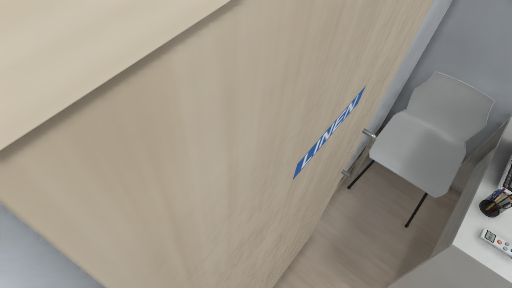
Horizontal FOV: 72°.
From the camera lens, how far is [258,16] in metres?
0.242

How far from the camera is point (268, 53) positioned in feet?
0.939

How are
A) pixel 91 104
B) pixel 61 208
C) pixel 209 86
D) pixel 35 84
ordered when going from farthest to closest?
1. pixel 209 86
2. pixel 61 208
3. pixel 91 104
4. pixel 35 84

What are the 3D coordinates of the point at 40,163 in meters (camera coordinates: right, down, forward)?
(-0.098, 0.009, 0.160)

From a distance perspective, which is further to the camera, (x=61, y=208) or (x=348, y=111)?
(x=348, y=111)

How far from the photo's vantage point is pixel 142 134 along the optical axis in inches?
8.25

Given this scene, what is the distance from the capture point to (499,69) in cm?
182.4

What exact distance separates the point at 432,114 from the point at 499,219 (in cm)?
78.8

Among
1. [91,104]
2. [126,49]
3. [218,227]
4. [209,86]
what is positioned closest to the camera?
[126,49]

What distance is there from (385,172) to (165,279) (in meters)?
2.342

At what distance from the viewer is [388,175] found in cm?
248.7

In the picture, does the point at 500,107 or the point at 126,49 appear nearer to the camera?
the point at 126,49

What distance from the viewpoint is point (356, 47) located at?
507mm

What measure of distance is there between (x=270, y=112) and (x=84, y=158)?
217mm

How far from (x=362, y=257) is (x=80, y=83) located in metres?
2.249

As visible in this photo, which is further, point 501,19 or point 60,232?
point 501,19

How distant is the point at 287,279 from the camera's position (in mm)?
2040

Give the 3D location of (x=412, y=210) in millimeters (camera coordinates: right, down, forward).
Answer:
(1043, 443, 2341)

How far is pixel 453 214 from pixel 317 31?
198.9 centimetres

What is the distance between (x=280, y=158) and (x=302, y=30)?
8.99 inches

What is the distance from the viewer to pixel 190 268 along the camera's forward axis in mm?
449

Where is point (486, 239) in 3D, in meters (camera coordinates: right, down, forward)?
(0.940, 0.390, 1.432)

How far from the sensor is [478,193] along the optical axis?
1576 millimetres
